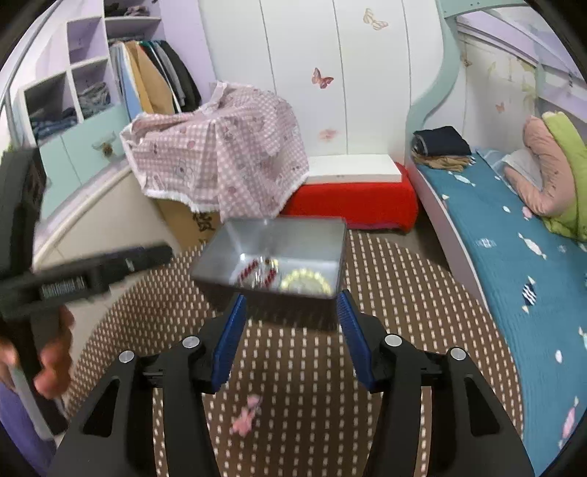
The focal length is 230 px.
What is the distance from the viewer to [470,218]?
68.7 centimetres

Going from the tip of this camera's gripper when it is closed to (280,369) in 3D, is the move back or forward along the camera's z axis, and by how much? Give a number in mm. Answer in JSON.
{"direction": "forward", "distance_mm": 63}

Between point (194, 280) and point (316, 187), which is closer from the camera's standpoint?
point (194, 280)

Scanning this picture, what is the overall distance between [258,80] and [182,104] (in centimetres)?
46.8

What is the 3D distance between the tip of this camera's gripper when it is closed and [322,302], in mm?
53

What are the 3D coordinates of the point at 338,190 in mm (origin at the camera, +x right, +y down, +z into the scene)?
(255, -279, 1142)

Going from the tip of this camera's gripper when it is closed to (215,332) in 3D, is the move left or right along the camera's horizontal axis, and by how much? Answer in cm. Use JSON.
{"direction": "left", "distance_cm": 3.0}

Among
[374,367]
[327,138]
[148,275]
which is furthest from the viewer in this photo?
[327,138]

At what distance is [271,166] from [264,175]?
0.213ft

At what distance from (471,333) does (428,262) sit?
0.359 ft

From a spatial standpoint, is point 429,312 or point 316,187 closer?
point 429,312

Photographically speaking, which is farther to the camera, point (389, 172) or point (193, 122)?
point (389, 172)

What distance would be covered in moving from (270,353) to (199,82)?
4.791ft

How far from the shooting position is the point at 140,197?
0.805 metres

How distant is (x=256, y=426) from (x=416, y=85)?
1.549 meters

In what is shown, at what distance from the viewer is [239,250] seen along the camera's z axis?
0.298 metres

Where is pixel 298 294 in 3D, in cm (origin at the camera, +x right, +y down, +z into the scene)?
(0.8, 3.9, 17.4)

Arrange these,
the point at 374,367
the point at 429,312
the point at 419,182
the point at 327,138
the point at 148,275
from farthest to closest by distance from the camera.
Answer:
the point at 327,138 > the point at 419,182 > the point at 148,275 > the point at 429,312 > the point at 374,367

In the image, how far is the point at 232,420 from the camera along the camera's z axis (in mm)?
156

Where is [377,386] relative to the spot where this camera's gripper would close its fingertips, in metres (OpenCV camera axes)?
(0.028, 0.010, -0.070)

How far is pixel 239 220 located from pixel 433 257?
1.229 m

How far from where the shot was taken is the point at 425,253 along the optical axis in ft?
3.743

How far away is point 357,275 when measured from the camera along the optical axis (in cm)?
25.9

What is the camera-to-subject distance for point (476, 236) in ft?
2.021

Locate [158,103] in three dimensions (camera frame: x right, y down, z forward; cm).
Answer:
(-63.1, -68.2, 80.8)

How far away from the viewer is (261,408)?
0.163 m

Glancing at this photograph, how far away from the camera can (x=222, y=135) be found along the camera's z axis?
64.2cm
